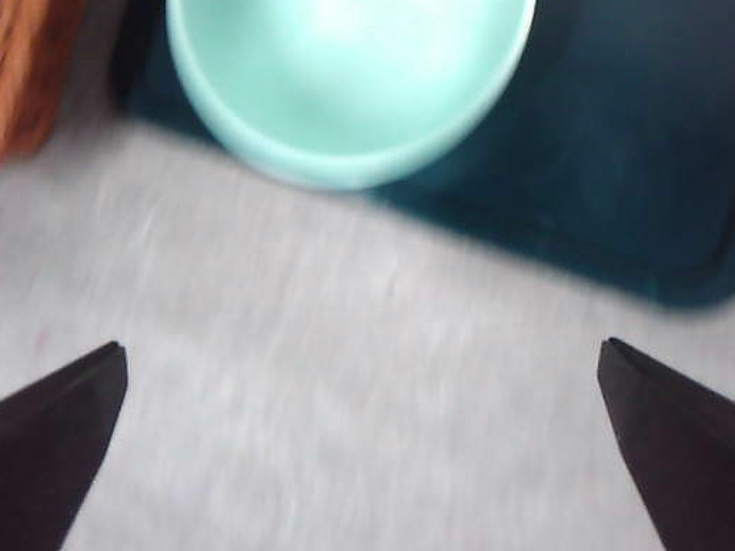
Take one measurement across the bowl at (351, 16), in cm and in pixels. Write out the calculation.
Physical size ≈ 11.7 cm
Edges: (167, 27), (530, 27)
Size in pixels = 530 - 167 = 363 px
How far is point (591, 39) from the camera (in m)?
0.242
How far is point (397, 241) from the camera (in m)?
0.257
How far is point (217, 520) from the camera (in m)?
0.267
